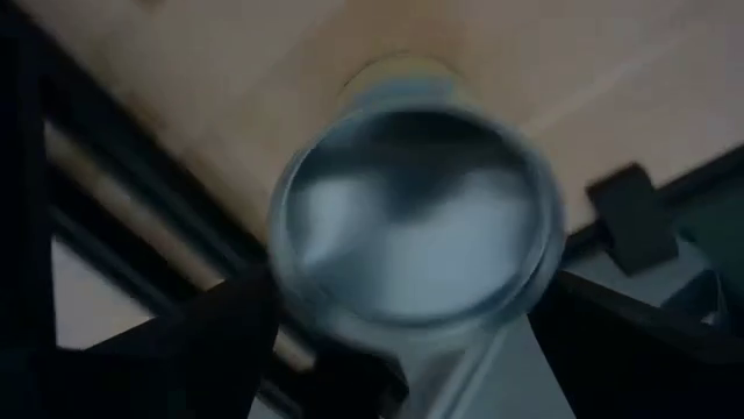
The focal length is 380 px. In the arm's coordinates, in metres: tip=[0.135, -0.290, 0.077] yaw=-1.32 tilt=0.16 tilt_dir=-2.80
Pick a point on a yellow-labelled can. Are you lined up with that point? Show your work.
Yellow-labelled can: at (414, 221)
Spot straight below the gripper: (409, 279)
Offset right in the picture: about -0.001 m
Offset up in the picture: about 0.026 m
Picture right, in the arm's axes = (cos(yaw), sin(yaw)) = (cos(-1.32), sin(-1.32)) = (0.248, -0.969)
Picture up, in the arm's axes = (-sin(yaw), cos(yaw)) = (0.969, 0.248)
Move = offset right * picture right + offset up * picture up = -0.001 * (0.248, -0.969) + 0.026 * (0.969, 0.248) = (0.025, 0.007) m
New position = tip + move = (0.135, -0.290) + (0.025, 0.007) = (0.160, -0.283) m
Length of the move = sqrt(0.025^2 + 0.007^2) = 0.026 m
Lined up (within 0.02 m)? 0.026 >= 0.02, so no
